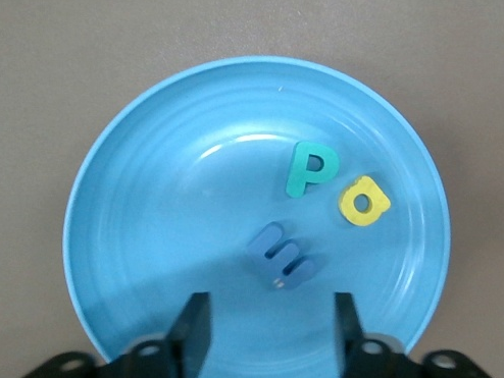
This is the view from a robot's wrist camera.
* **fingertips → the blue plate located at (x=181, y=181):** 9 centimeters.
